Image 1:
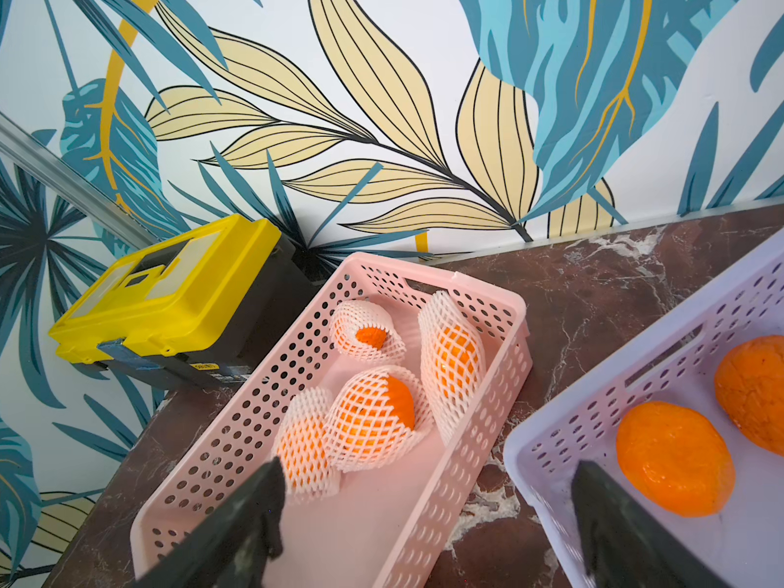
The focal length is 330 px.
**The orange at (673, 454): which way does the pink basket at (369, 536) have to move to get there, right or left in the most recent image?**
Right

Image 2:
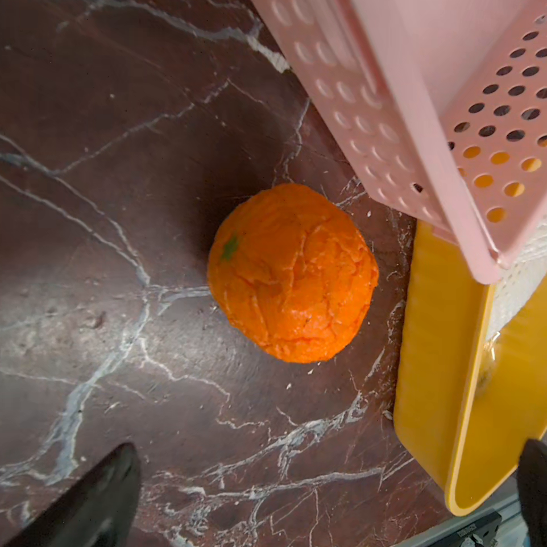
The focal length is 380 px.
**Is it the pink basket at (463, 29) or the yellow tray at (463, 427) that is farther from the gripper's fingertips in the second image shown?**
The pink basket

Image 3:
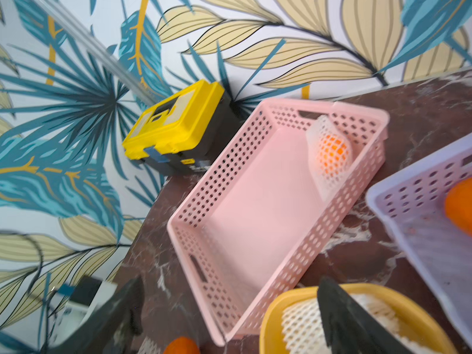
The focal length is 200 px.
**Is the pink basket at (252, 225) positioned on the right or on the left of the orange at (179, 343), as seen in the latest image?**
Right

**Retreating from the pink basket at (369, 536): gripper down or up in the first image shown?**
Up

